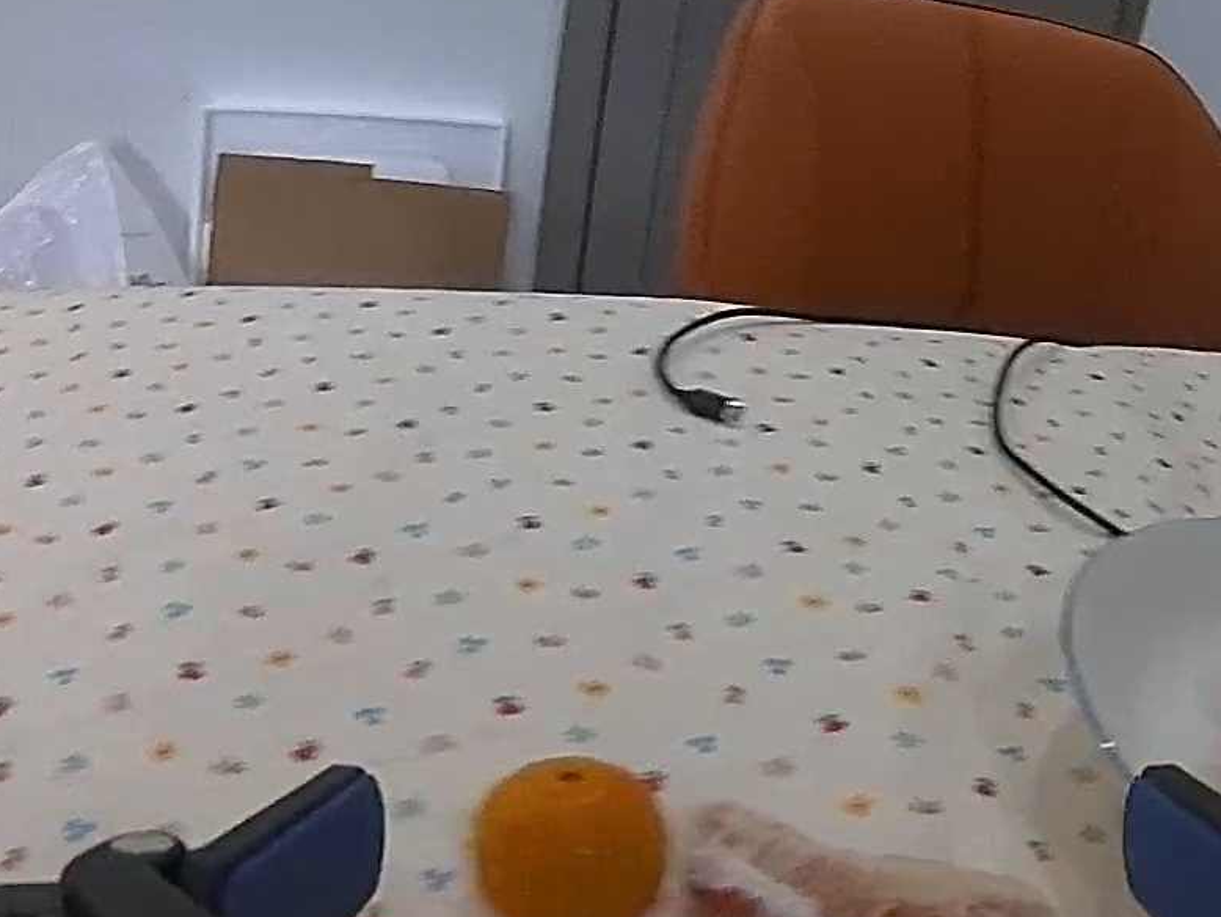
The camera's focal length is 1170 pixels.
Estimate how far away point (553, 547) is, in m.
0.37
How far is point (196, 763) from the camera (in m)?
0.27
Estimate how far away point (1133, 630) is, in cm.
34.3
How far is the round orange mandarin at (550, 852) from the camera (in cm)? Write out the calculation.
Actual size ~ 4.2 cm
Endpoints: (470, 852), (666, 852)
Apparent size = 666 - 470 = 196 px
Distance from the camera = focal length * actual size / apparent size = 1170 * 4.2 / 196 = 25.1 cm
